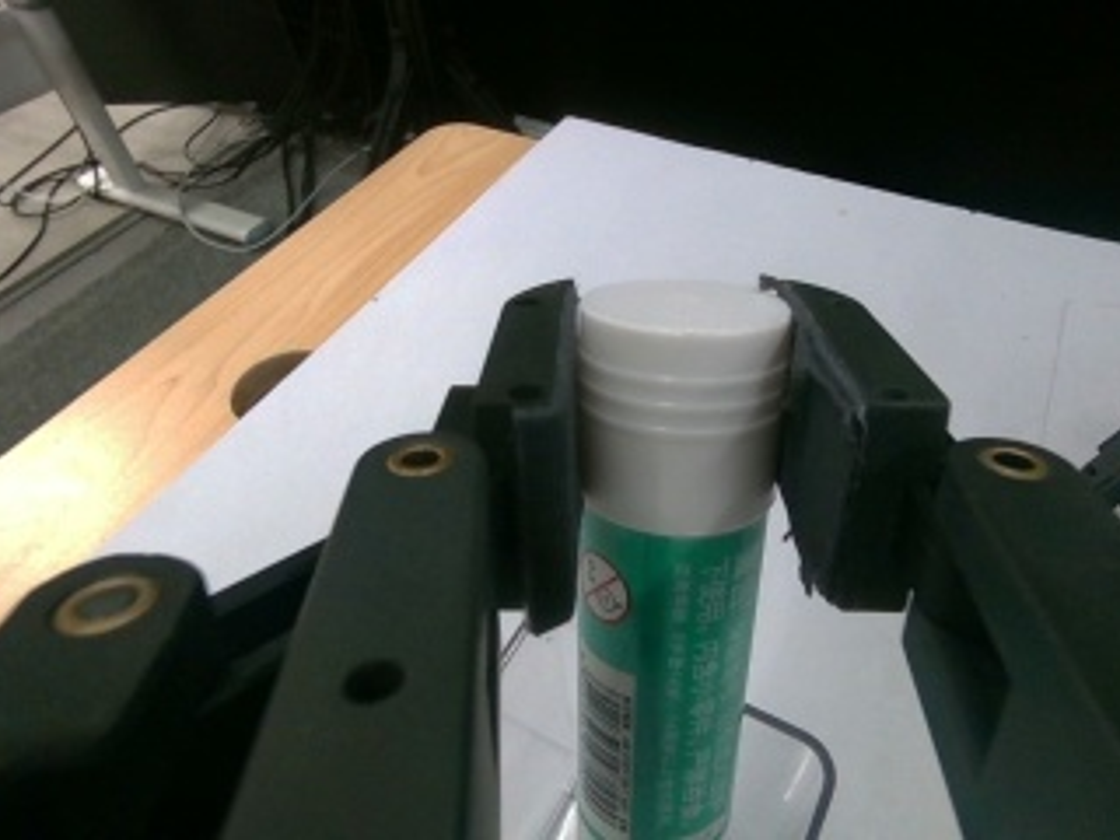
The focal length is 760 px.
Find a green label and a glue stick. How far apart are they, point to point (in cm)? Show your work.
Green label: pixel (666, 589), depth ≈ 9.6 cm
Glue stick: pixel (680, 341), depth ≈ 8.6 cm
Difference across the image ≈ 3.0 cm
Depth difference = 9.6 - 8.6 = 1.0 cm
Distance = sqrt(difference across the image^2 + depth difference^2) = sqrt(3.0^2 + 1.0^2) = 3.2 cm
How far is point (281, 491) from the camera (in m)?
0.29
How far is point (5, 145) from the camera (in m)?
1.71
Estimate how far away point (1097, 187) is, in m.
0.65
